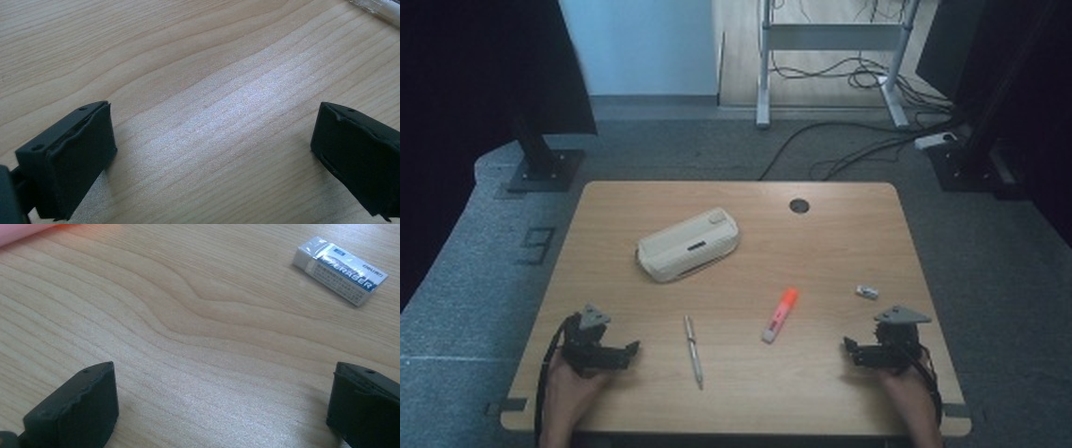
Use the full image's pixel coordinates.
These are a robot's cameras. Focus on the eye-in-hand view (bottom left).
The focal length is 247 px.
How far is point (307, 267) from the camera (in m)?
0.134
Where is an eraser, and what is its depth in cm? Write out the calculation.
Pixel: (340, 271)
Endpoints: (303, 245), (373, 292)
Size in pixels = √((373 - 303)² + (292 - 245)²) = 84 px
Actual size ≈ 4.3 cm
Distance from the camera = focal length · actual size / size in pixels = 247 · 4.3 / 84 = 12.6 cm
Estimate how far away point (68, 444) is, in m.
0.060
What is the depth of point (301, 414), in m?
0.100
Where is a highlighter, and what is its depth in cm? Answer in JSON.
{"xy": [0, 238], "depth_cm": 14.1}
